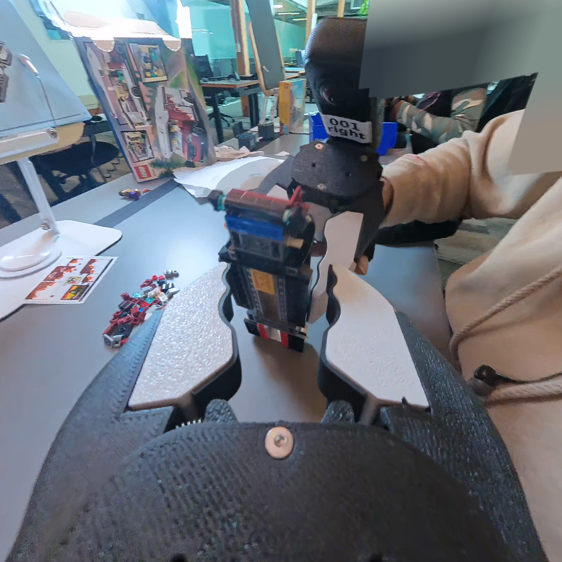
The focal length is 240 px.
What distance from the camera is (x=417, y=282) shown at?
0.326 meters

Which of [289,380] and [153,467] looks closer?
[153,467]

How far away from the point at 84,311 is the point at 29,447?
14.8 centimetres

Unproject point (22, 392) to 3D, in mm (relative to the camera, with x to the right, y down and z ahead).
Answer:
(-245, 106, 224)

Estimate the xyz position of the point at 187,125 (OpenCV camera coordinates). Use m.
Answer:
(-0.236, -0.391, 0.594)

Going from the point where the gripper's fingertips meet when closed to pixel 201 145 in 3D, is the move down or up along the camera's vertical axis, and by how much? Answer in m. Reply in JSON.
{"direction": "up", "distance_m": 0.357}

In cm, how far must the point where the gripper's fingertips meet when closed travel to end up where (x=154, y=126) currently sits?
62.1

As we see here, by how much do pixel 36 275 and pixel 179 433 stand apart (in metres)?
0.443

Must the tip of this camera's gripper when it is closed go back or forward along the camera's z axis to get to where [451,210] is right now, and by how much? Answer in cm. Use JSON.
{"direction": "forward", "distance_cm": 17.4}

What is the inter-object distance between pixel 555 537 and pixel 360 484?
17.8 cm

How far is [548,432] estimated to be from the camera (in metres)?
0.140

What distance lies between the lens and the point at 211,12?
4.432 metres

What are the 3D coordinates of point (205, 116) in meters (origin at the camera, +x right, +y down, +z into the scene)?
(-0.195, -0.423, 0.605)

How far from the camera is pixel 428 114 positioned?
877 millimetres

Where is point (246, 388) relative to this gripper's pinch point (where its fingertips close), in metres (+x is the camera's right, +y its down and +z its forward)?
(-0.032, 0.111, 0.081)

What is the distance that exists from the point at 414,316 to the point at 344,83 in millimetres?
248

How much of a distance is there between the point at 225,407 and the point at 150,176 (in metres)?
0.703

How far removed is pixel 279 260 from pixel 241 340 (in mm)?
159

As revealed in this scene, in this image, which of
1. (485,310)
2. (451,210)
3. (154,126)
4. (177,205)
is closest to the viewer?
(485,310)

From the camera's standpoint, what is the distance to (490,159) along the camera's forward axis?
286mm

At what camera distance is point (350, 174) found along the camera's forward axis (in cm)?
19.3

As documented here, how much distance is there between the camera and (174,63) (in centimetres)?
52.0

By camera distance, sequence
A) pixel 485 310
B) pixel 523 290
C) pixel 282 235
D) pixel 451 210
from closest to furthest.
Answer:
pixel 282 235
pixel 523 290
pixel 485 310
pixel 451 210

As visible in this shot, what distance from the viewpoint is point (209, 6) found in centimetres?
446.3

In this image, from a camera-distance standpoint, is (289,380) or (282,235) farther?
(289,380)

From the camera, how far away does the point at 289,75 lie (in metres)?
3.918

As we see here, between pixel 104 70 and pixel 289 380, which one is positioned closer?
pixel 289 380
